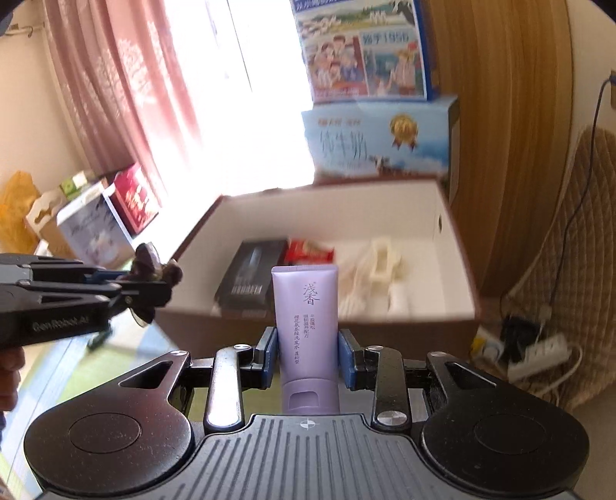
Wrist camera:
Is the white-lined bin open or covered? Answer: The bin is open at the top, with no lid on it.
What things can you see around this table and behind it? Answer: There is an open bin holding several items, a squeeze tube, some boxes, a pink curtain, a power strip with cables, and black gripper parts.
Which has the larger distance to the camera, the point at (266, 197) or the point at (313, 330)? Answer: The point at (266, 197).
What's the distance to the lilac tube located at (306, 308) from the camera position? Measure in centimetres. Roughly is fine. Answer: Approx. 13 cm.
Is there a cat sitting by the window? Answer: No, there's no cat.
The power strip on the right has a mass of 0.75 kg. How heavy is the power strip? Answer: The power strip has a mass of 0.75 kg.
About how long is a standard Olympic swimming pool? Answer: 50 metres
